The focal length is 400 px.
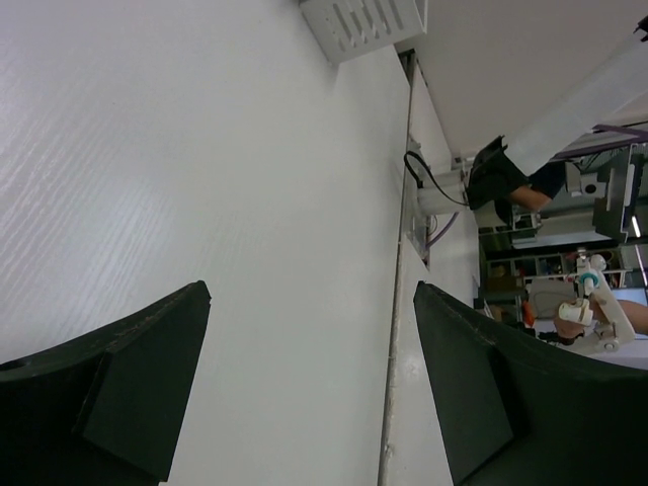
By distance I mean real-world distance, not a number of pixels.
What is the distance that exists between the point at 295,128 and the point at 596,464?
13.24 inches

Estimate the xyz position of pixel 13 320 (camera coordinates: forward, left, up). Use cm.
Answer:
(15.3, 12.2, -3.0)

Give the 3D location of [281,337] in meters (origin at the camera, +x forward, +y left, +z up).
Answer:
(0.302, 0.035, -0.072)

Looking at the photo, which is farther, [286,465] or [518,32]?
[518,32]

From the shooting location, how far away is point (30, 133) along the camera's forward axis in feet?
0.55

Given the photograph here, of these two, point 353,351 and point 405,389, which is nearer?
point 353,351

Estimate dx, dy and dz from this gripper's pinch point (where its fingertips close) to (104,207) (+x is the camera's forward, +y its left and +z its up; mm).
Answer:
(41, 101, 36)

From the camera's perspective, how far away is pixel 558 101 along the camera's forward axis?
50.0 centimetres

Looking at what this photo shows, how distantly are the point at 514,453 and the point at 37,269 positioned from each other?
18.1cm

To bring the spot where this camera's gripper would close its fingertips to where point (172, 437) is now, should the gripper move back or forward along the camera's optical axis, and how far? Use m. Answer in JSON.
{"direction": "back", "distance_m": 0.032}

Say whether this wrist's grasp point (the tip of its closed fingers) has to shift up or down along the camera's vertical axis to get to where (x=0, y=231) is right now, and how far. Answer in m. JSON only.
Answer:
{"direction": "up", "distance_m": 0.023}

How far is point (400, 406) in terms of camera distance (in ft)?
1.58

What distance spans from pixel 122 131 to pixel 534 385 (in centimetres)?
21.4

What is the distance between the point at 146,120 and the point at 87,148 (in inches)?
1.61

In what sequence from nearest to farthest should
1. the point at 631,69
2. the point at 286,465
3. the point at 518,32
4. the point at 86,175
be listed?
the point at 86,175 → the point at 286,465 → the point at 631,69 → the point at 518,32

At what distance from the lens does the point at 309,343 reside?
33.3 cm

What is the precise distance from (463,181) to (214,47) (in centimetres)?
43.4

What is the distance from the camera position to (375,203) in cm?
50.5

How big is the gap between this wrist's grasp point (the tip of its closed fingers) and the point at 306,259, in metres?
0.20

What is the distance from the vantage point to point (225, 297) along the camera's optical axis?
0.26 m

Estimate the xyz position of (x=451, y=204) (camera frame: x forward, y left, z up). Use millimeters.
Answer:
(617, -192, 61)

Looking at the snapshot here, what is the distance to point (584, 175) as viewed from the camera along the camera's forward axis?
3.202 feet

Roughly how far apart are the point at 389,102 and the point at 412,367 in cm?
39.5

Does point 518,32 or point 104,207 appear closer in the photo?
point 104,207

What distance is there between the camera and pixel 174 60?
0.24 meters

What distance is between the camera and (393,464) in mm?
440

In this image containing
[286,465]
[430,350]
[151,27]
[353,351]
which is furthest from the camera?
[353,351]
